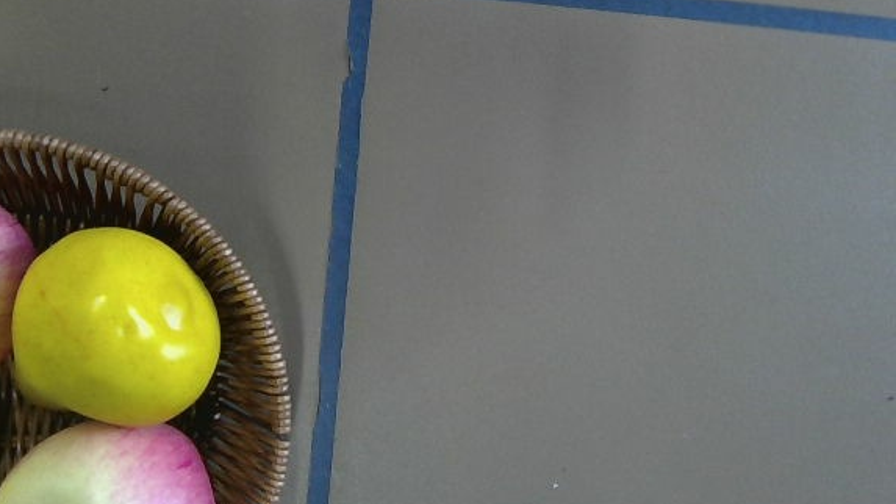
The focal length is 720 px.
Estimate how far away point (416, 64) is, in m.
0.323
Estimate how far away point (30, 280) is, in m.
0.252
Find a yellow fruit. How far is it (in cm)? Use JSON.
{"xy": [116, 318], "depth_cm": 24.8}
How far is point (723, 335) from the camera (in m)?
0.339
